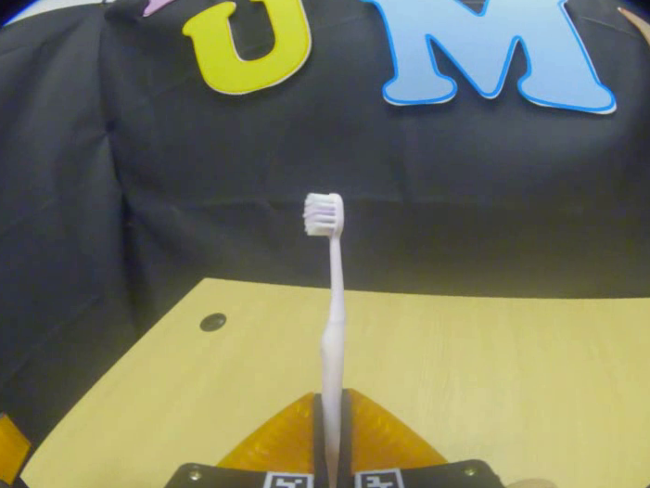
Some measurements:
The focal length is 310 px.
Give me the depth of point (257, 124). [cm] 58.4 centimeters
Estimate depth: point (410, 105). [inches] 18.1 inches
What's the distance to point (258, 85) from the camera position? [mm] 532 millimeters
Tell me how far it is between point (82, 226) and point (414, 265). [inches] 33.4 inches
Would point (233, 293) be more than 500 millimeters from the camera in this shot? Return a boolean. True
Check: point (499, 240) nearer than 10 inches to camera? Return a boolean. False
